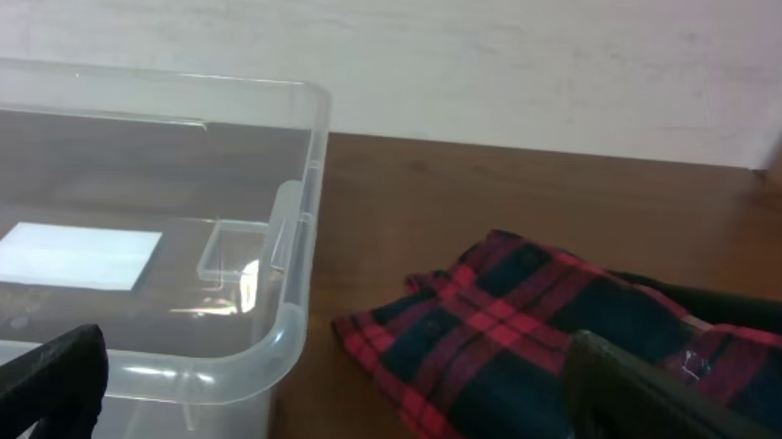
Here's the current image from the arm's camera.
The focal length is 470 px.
If the gripper were to line up with the container at (x=100, y=193), would it shift left or right?
left
How far ahead of the fingertips is the container at (x=100, y=193), measured along the gripper's pointing direction?
0.291 m
